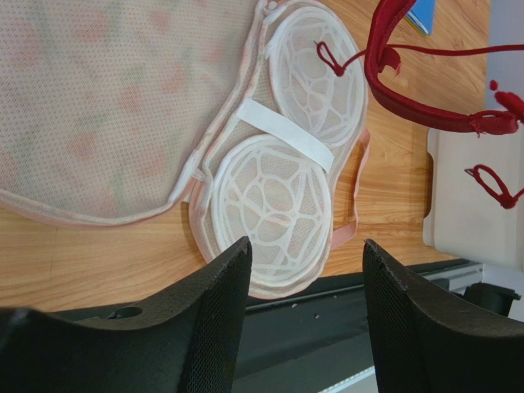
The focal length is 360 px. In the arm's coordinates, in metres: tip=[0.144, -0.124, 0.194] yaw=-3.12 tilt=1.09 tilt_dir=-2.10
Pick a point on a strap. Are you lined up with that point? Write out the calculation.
Strap: pixel (253, 113)
Going straight down, the gripper lands at: (144, 219)
Error right in the picture ≈ 0.095 m
Error up in the picture ≈ 0.097 m
Picture right, in the arm's axes = (cos(yaw), sin(yaw)) = (cos(-3.12), sin(-3.12)) = (-1.000, -0.022)
Picture up, in the arm's axes = (-sin(yaw), cos(yaw)) = (0.022, -1.000)
Move = error right × picture right + error up × picture up = 0.095 × (-1.000, -0.022) + 0.097 × (0.022, -1.000) = (-0.093, -0.099) m
Target = tip + move = (0.144, -0.124) + (-0.093, -0.099) = (0.051, -0.223) m
Distance to move = √((-0.093)² + (-0.099)²) = 0.136 m
Lined up (within 0.02 m)? 0.136 ≥ 0.02, so no
